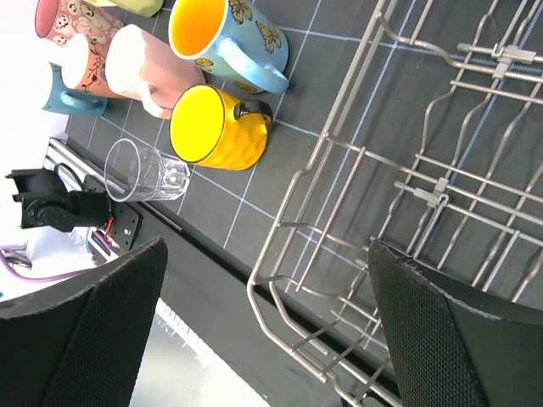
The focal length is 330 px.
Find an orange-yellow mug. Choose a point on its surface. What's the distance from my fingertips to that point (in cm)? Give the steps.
Where the fingertips would meet: pixel (266, 243), depth ≈ 14.9 cm
Orange-yellow mug: pixel (217, 131), depth ≈ 34.2 cm
Forward = object depth − fingertip depth = 34.2 − 14.9 = 19.3 cm
Right of the fingertips ≈ -5.4 cm
Down from the fingertips ≈ -9.2 cm
Distance = √(forward² + right² + down²) = √(19.3² + (-5.4)² + (-9.2)²) = 22.1 cm
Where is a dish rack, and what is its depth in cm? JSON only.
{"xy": [439, 194], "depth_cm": 28.6}
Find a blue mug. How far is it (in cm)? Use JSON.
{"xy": [55, 97], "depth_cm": 54.7}
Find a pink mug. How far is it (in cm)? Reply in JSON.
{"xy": [61, 19], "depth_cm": 51.3}
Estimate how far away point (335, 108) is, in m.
0.266
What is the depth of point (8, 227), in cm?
76.5
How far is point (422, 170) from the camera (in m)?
0.304
